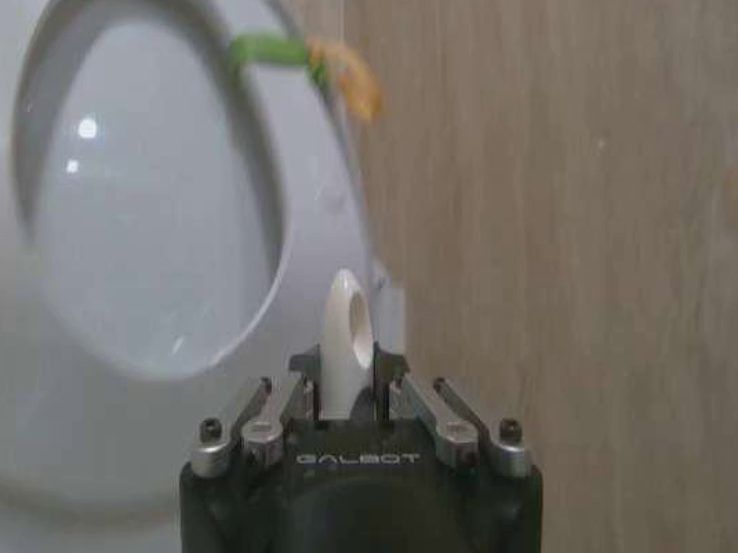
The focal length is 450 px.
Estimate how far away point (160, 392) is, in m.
0.306
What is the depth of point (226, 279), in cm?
40.7
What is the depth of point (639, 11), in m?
0.535
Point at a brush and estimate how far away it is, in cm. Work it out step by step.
Pixel: (344, 356)
Endpoints: (320, 344), (373, 345)
Size in pixels = sqrt((373 - 320)^2 + (345 - 344)^2) = 53 px
Physical size: about 2.2 cm
Depth = focal length * physical size / size in pixels = 450 * 2.2 / 53 = 18.7 cm
